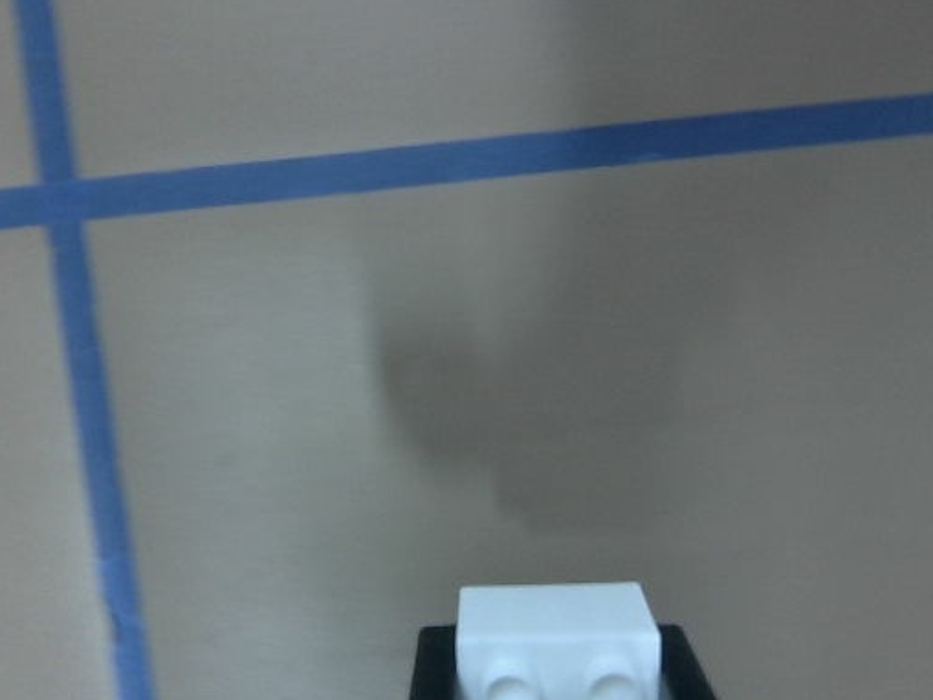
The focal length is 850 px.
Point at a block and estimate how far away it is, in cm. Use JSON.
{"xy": [558, 658], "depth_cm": 13.4}
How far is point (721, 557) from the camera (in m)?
0.228
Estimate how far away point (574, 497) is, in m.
0.225
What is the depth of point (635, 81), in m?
0.206
